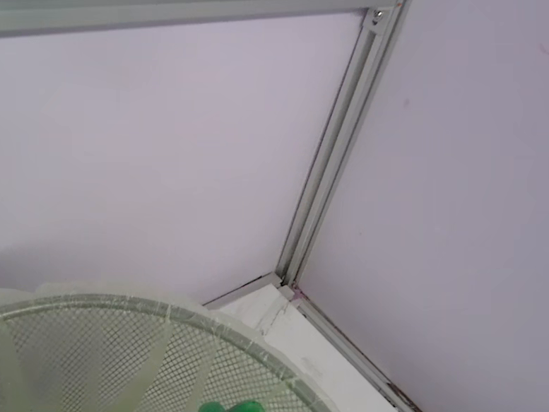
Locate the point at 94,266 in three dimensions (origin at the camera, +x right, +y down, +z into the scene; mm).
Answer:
(-191, 60, 478)

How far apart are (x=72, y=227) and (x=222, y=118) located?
18.5 centimetres

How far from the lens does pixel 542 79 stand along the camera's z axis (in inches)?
19.80

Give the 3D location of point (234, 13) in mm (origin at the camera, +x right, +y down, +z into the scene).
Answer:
(-35, -140, 403)

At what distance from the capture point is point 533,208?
0.53 metres

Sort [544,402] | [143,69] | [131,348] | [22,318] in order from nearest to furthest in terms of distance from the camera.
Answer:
[22,318] → [131,348] → [143,69] → [544,402]

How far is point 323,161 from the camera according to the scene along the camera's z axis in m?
0.67

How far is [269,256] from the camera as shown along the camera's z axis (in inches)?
29.24

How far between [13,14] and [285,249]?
1.749 feet

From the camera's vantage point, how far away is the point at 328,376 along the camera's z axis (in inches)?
24.41

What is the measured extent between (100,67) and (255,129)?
21.3 cm

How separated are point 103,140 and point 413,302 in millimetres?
444

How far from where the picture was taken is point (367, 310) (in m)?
0.70

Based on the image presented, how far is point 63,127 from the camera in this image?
0.37 metres

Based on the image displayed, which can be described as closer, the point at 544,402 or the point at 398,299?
the point at 544,402

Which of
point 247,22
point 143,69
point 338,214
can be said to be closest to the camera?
point 143,69

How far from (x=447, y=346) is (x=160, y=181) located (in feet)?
1.35

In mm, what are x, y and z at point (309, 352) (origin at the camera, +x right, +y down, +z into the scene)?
(45, 189, 640)

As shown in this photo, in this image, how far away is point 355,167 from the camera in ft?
2.19

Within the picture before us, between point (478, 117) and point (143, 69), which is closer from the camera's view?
point (143, 69)

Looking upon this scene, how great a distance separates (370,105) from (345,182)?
0.10 m

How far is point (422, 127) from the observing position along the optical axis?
595 millimetres

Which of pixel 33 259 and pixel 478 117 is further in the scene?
pixel 478 117
